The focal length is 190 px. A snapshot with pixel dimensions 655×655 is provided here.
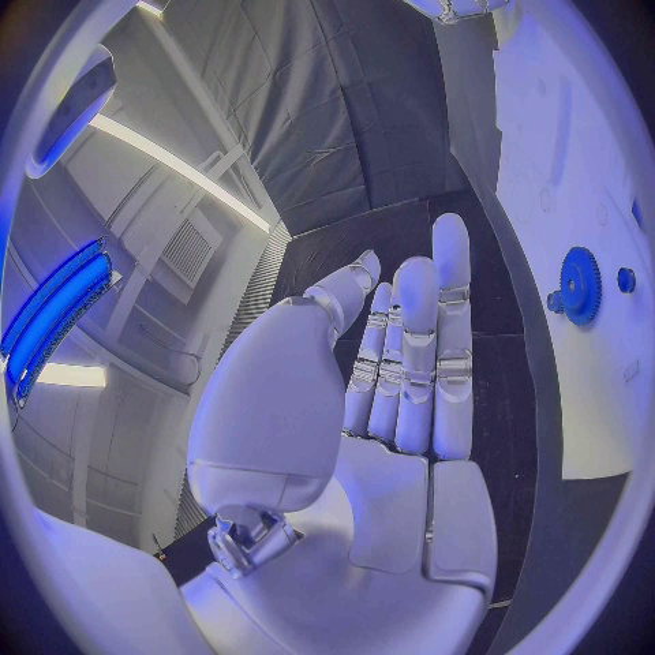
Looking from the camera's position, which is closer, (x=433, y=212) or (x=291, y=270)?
(x=433, y=212)

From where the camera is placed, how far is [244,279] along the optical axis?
1.723m

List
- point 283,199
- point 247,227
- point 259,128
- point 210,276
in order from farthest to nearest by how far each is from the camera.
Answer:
point 247,227
point 210,276
point 283,199
point 259,128

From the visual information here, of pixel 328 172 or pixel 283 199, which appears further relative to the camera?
pixel 283 199

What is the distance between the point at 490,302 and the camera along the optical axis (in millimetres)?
614

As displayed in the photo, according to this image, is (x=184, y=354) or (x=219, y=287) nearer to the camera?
(x=184, y=354)

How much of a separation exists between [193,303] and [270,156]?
125.6 centimetres

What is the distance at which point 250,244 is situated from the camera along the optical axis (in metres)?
1.926

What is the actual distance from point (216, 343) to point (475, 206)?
6.494ft

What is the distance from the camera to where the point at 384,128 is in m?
0.767

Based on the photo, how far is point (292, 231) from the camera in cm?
149.8

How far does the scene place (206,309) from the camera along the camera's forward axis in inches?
60.97

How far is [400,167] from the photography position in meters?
0.902

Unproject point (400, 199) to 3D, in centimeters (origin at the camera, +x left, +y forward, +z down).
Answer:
(-45.9, 105.6, -68.5)

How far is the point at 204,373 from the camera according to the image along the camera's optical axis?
1.262 metres

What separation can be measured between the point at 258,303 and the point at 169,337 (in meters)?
0.924

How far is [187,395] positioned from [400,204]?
78.40 inches

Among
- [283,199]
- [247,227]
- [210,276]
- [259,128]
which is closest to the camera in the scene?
[259,128]

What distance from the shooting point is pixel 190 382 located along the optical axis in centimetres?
125.1

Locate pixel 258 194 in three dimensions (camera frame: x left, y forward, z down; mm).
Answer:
(948, 2076, -1422)

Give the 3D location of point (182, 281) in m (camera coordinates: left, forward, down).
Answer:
(1.406, 1.396, -0.363)

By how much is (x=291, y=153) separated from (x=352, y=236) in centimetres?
62.9

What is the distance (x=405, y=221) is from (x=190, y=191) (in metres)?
1.875
